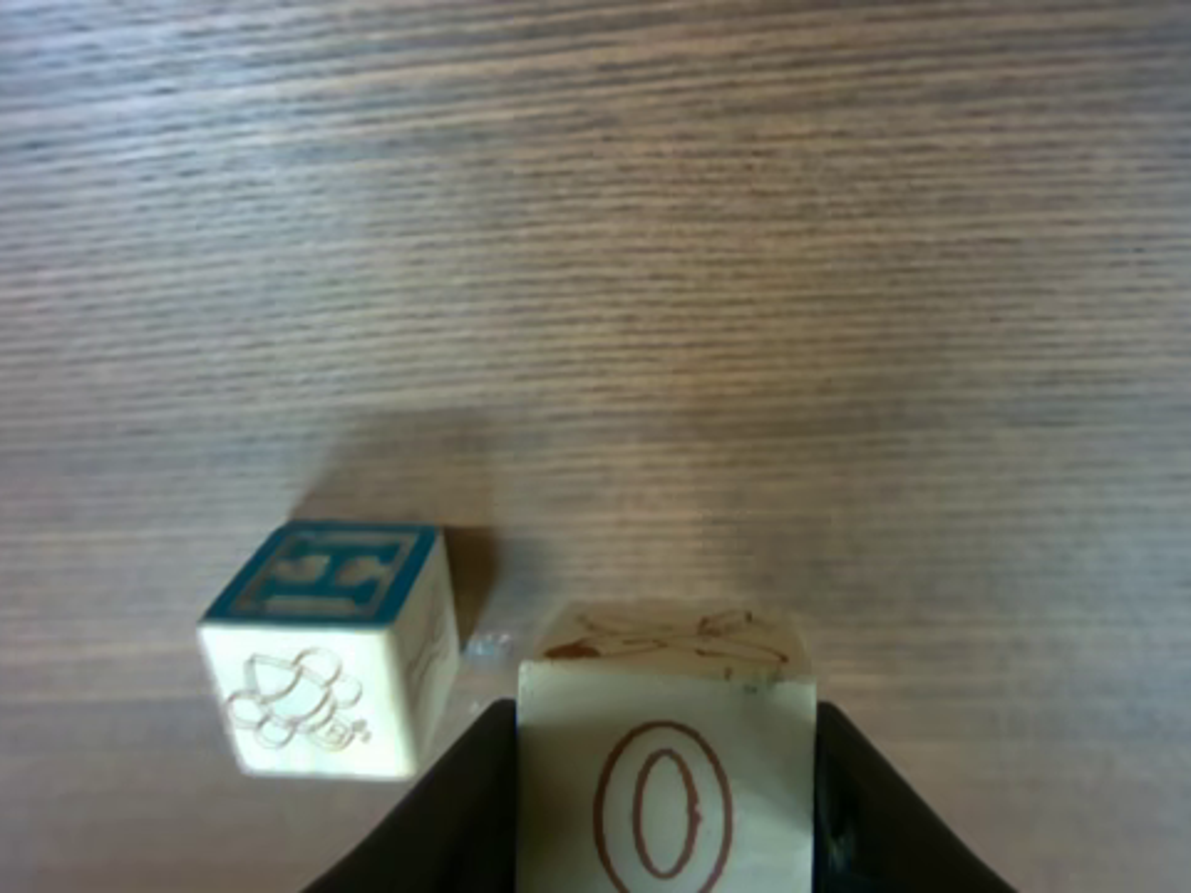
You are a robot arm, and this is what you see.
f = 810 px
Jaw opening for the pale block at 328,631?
0.040 m

